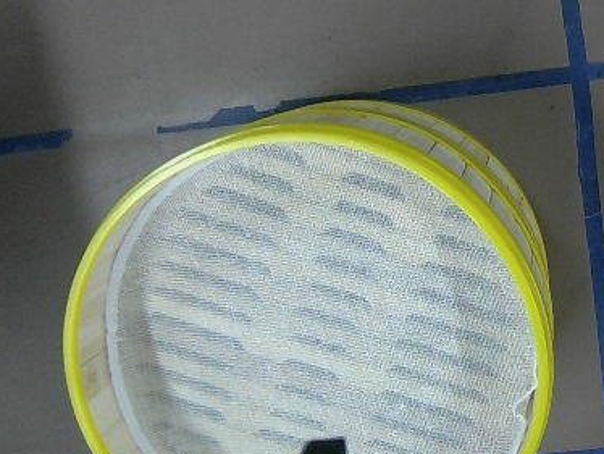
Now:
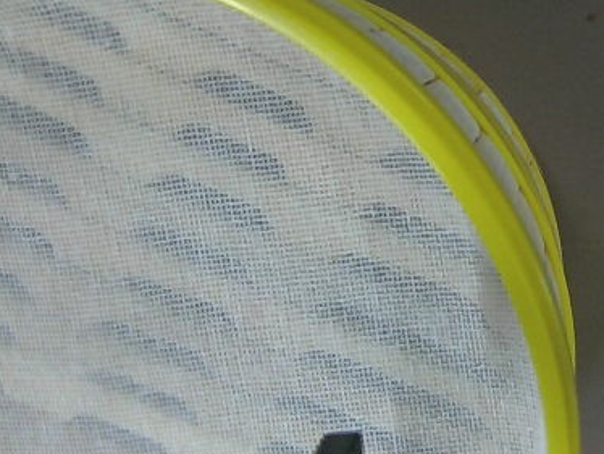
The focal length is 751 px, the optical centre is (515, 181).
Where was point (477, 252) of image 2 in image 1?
[495, 257]
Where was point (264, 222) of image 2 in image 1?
[382, 248]
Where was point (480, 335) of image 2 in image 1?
[500, 299]
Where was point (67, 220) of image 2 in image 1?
[278, 255]
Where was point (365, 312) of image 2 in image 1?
[438, 292]
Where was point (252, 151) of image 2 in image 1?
[374, 212]
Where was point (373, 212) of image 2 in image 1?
[439, 239]
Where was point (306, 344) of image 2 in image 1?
[408, 311]
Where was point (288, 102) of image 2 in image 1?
[391, 186]
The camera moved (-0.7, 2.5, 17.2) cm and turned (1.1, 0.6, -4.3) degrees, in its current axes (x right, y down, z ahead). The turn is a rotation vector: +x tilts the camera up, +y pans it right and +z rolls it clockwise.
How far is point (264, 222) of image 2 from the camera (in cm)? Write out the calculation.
Same point in image 1: (382, 248)
Lens distortion: small
With the camera's turn undone = (382, 248) rotated by (-1.1, -0.6, 4.3) degrees = (368, 252)
Parallax in x = 368 - 264 = 104 px
Pixels from centre = 368 - 515 = -147 px
Depth = (focal length * move right - pixels from centre * move ahead) / parallax = (751 * (-0.7) - (-147) * 17.2) / 104 = (-525.7 - (-2528.4)) / 104 = 2002.7 / 104 = 19.3 cm
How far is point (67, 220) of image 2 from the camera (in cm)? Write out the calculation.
Same point in image 1: (278, 255)
Lens distortion: small
With the camera's turn undone = (278, 255) rotated by (-1.1, -0.6, 4.3) degrees = (263, 251)
Parallax in x = 263 - 67 = 196 px
Pixels from centre = 263 - 515 = -252 px
Depth = (focal length * move right - pixels from centre * move ahead) / parallax = (751 * (-0.7) - (-252) * 17.2) / 196 = (-525.7 - (-4334.4)) / 196 = 3808.7 / 196 = 19.4 cm
